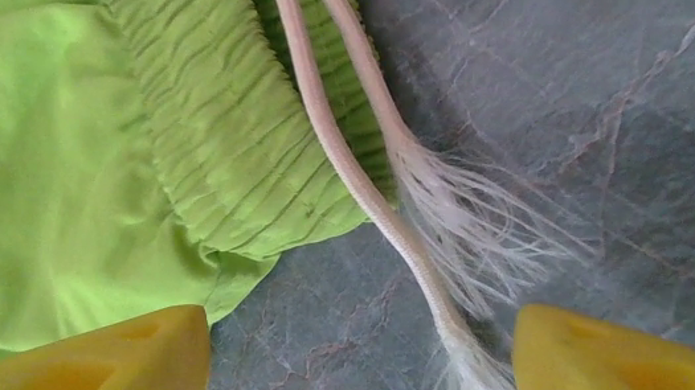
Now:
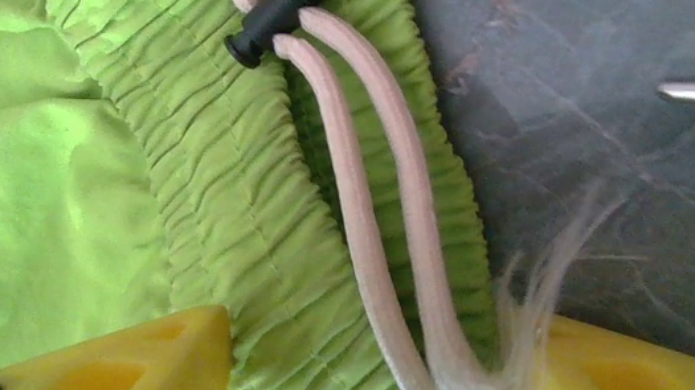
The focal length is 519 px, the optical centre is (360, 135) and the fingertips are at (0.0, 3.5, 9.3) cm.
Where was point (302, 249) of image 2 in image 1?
[263, 95]
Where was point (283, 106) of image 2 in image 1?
out of view
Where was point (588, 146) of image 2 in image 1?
[440, 25]
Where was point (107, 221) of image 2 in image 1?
[95, 105]
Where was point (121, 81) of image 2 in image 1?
out of view
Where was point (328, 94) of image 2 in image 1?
out of view
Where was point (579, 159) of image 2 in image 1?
[435, 35]
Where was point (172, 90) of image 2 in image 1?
out of view
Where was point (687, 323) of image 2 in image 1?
[496, 144]
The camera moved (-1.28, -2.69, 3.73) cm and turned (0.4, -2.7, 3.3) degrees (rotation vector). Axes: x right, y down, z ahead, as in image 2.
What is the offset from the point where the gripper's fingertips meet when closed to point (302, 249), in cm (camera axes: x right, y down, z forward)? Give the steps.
Match in image 1: (263, 95)
Lens distortion: small
Without the rotation = (263, 95) rotated by (-0.4, 2.7, -3.3) degrees = (286, 104)
Disparity in y = 104 - 249 = -145 px
Pixels from centre = 104 - 135 = -31 px
Depth = (focal length * move down - pixels from centre * move ahead) / disparity = (519 * (-2.69) - (-31) * 3.73) / (-145) = (-1396.11 - (-115.63)) / (-145) = -1280.48 / (-145) = 8.8 cm
Right of the camera = (x - centre x) * depth / focal length = (302 - 360) * 8.8 / 519 = -1.0 cm
Down from the camera = (y - centre y) * depth / focal length = (249 - 135) * 8.8 / 519 = 1.9 cm
From the fingertips = (right, down, depth) - fingertips = (-1.0, 1.9, 8.8) - (0.0, 3.5, 9.3) = (-1.0, -1.6, -0.5) cm
Between the fingers? maybe
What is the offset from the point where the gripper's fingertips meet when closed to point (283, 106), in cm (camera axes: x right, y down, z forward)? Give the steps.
Match in image 1: out of view, so can't triangulate
Depth ≈ 10.0 cm
Right of the camera = (x - centre x) * depth / focal length = (283 - 360) * 10.0 / 519 = -1.5 cm
Down from the camera = (y - centre y) * depth / focal length = (106 - 135) * 10.0 / 519 = -0.6 cm
From the fingertips = (right, down, depth) - fingertips = (-1.5, -0.6, 10.0) - (0.0, 3.5, 9.3) = (-1.5, -4.1, 0.7) cm
Between the fingers? no
